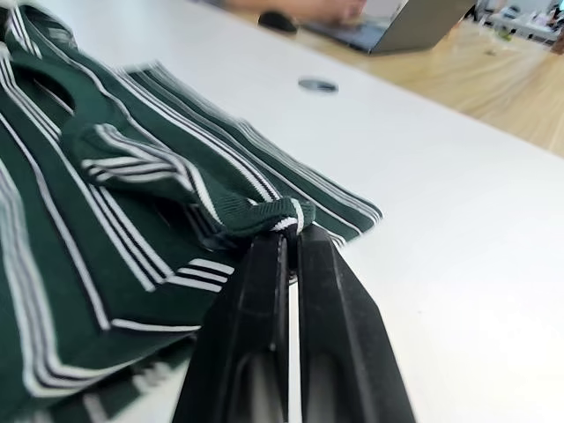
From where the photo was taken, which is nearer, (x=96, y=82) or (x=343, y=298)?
(x=343, y=298)

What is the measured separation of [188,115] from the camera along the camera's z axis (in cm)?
25.6

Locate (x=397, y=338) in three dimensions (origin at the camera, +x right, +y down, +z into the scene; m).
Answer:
(0.059, 0.061, 0.140)

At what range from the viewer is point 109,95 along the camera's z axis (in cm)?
24.9

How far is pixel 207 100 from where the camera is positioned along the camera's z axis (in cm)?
28.8

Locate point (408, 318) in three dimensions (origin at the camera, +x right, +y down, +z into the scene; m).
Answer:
(0.069, 0.053, 0.149)

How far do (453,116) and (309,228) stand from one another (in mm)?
376

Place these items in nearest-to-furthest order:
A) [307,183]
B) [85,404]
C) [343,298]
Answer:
1. [343,298]
2. [85,404]
3. [307,183]

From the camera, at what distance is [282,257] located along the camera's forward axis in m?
0.074

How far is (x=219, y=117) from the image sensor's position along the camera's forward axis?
263 millimetres

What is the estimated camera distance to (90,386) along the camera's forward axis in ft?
0.375

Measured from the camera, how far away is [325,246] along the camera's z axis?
7.7cm

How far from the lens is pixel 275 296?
2.43 inches

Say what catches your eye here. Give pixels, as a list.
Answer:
- wooden desk (476, 74)

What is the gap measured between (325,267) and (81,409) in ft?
0.403

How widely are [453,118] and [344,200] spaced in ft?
0.857
